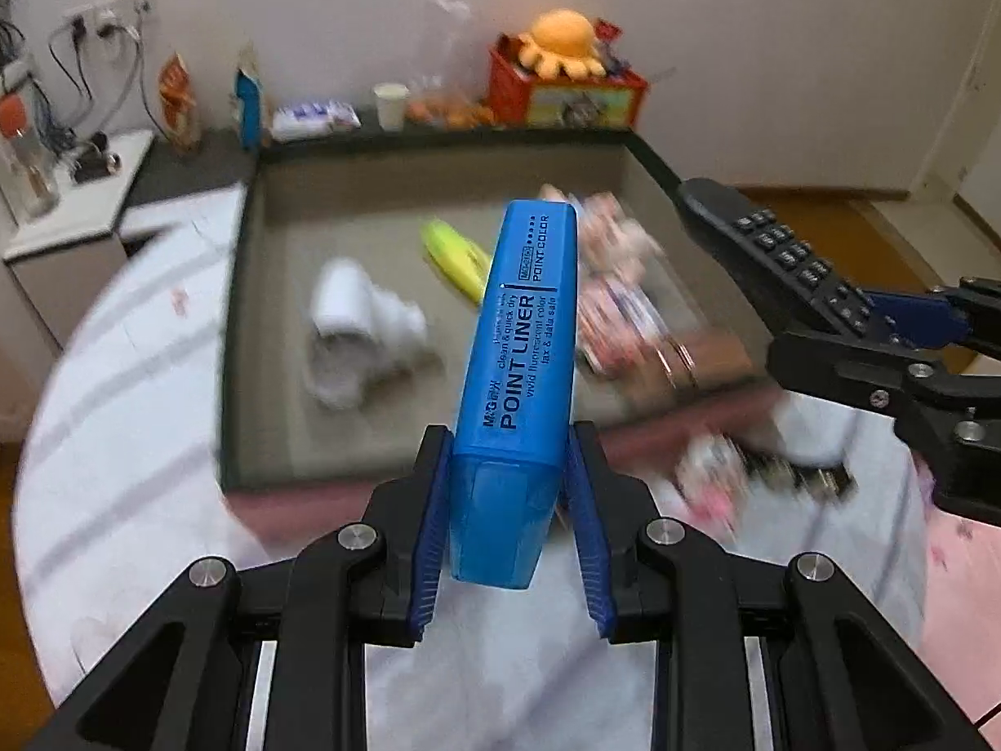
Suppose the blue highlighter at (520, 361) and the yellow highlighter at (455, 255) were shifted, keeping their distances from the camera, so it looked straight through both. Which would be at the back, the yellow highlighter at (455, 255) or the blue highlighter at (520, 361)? the yellow highlighter
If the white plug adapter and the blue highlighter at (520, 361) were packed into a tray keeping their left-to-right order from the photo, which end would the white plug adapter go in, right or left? left
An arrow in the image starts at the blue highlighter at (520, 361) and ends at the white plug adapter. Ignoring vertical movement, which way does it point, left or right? left
